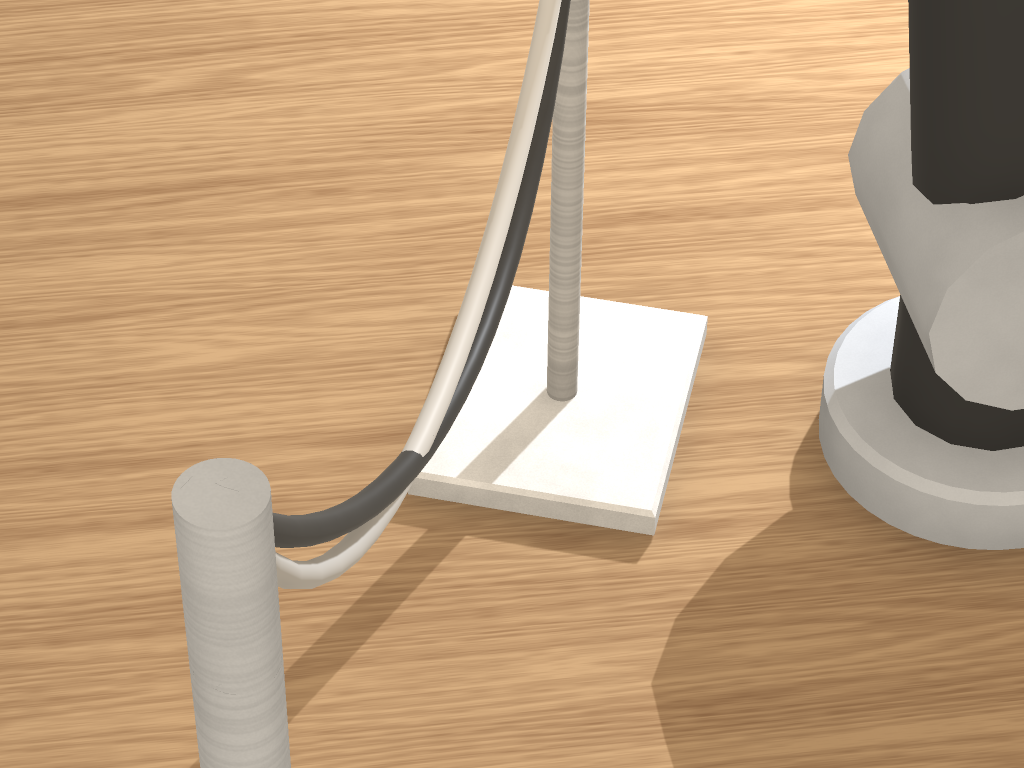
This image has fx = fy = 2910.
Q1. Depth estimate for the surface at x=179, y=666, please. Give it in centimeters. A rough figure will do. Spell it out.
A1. One hundred eighteen centimetres.

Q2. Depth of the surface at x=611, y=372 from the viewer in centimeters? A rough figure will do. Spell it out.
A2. One hundred twenty-nine centimetres.

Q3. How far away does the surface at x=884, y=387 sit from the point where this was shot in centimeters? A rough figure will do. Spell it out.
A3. One hundred twenty-five centimetres.

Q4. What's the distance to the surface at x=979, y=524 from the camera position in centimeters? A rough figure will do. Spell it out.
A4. One hundred twenty-two centimetres.

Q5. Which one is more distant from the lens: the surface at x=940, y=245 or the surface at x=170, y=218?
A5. The surface at x=170, y=218.

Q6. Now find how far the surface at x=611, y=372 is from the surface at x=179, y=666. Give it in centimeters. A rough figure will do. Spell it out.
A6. Twenty-four centimetres.

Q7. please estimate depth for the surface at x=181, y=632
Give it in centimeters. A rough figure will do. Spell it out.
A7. One hundred twenty centimetres.

